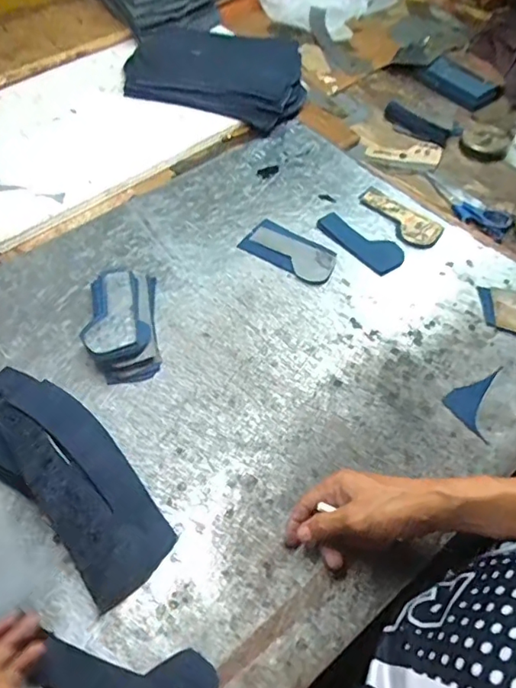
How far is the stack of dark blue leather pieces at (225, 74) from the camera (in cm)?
88.4
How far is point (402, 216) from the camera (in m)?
0.768
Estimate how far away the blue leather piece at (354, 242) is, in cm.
74.5
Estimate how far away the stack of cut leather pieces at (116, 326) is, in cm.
64.7
